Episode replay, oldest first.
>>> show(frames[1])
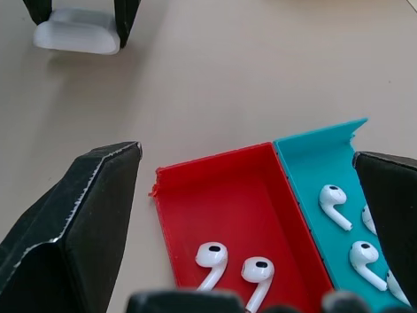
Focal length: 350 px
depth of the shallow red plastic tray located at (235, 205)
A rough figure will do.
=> 0.22 m.
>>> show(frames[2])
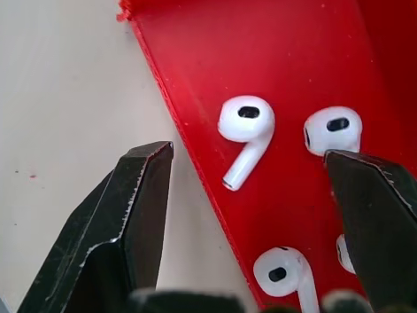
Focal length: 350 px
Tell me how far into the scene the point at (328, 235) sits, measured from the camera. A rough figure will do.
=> It's about 0.12 m away.
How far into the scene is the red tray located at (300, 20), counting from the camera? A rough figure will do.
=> 0.11 m or so.
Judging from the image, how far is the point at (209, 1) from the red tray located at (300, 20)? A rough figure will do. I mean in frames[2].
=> approx 0.03 m
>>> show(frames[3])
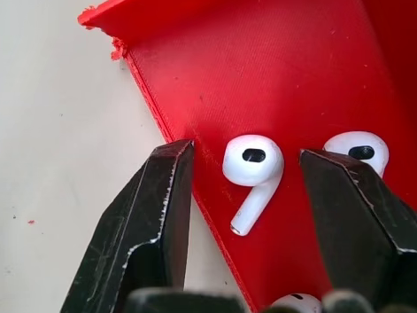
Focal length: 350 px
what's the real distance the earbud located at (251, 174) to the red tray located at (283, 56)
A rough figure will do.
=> Roughly 0.04 m in a straight line.
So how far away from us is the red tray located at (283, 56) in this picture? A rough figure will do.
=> Estimated at 0.10 m.
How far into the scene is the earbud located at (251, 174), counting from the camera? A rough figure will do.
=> That's 0.10 m.
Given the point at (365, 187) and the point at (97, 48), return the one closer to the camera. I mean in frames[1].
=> the point at (365, 187)
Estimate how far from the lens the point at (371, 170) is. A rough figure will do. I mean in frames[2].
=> 0.08 m from the camera.
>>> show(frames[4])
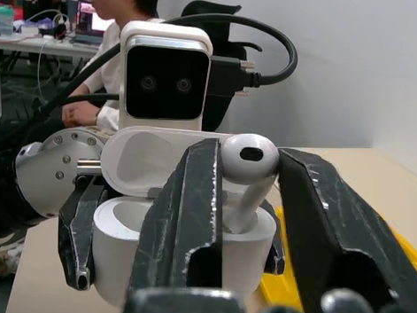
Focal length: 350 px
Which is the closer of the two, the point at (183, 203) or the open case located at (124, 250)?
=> the point at (183, 203)
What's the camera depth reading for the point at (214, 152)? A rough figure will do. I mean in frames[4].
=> Looks like 0.09 m.
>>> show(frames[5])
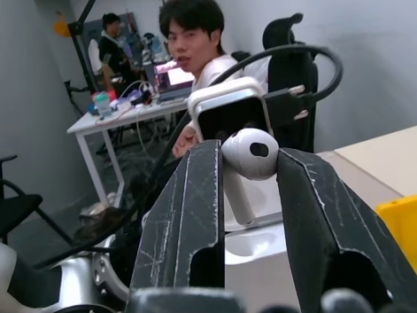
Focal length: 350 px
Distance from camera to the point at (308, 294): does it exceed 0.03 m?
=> yes
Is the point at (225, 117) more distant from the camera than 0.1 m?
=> yes
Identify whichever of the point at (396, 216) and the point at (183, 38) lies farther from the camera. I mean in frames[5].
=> The point at (183, 38), I'd say.
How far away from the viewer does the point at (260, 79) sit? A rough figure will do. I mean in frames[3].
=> Roughly 0.11 m from the viewpoint.
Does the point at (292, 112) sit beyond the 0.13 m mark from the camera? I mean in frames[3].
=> no
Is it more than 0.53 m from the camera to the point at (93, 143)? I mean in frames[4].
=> no
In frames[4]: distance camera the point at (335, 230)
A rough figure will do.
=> 0.06 m, roughly.
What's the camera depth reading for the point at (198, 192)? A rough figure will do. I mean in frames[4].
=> Maybe 0.07 m.
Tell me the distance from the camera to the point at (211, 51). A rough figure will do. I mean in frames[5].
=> 1.00 m from the camera.
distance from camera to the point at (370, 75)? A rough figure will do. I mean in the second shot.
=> 0.11 m from the camera.
